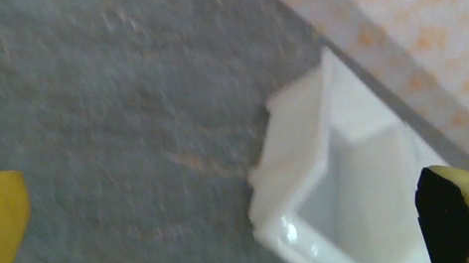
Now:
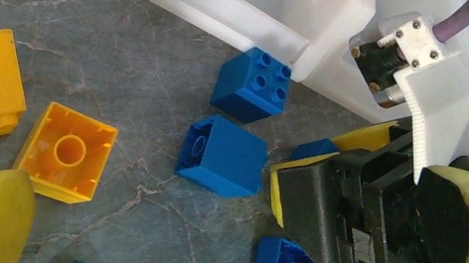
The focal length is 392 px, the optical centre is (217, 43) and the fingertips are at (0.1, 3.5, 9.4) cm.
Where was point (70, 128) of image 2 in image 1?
out of view
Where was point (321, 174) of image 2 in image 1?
out of view
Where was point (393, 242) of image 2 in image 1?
out of view
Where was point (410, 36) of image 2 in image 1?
out of view
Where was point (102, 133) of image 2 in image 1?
out of view
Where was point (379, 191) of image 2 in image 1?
out of view
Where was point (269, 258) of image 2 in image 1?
out of view
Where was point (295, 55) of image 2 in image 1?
out of view
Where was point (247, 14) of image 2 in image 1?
[330, 252]
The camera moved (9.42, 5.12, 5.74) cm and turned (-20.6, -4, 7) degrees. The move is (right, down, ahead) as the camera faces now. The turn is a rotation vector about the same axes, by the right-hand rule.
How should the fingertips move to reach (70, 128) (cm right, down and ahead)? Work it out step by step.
In image 1: out of view, so can't triangulate
Depth by eye ~ 16.9 cm
Right of the camera = (x - centre x) * depth / focal length = (70 - 217) * 16.9 / 392 = -6.3 cm
Down from the camera = (y - centre y) * depth / focal length = (128 - 43) * 16.9 / 392 = 3.7 cm
Offset = (right, down, depth) - fingertips = (-6.3, 3.7, 16.9) - (0.1, 3.5, 9.4) = (-6.4, 0.2, 7.5) cm
Between the fingers? no
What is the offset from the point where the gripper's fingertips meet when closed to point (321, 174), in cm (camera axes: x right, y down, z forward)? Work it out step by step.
In image 1: out of view, so can't triangulate
Depth by eye ~ 19.2 cm
Right of the camera = (x - centre x) * depth / focal length = (321 - 217) * 19.2 / 392 = 5.1 cm
Down from the camera = (y - centre y) * depth / focal length = (174 - 43) * 19.2 / 392 = 6.4 cm
Offset = (right, down, depth) - fingertips = (5.1, 6.4, 19.2) - (0.1, 3.5, 9.4) = (5.0, 2.9, 9.8) cm
Between the fingers? no
